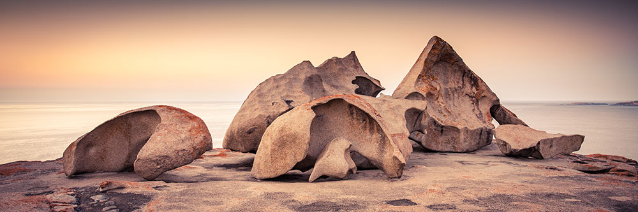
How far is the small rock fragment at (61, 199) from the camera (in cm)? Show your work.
Edges: (45, 197), (77, 199)
Physical size: about 33.5 cm
Size in the image = sqrt((77 - 45)^2 + (199 - 197)^2) = 32 px
Focal length: about 350 px
Distance from the camera = focal length * physical size / size in the image = 350 * 33.5 / 32 = 366.4 cm
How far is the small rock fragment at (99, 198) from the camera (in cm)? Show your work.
Edges: (90, 198), (109, 197)
Physical size: about 20.2 cm
Size in the image = sqrt((109 - 90)^2 + (198 - 197)^2) = 19 px
Distance from the camera = focal length * physical size / size in the image = 350 * 20.2 / 19 = 372.1 cm
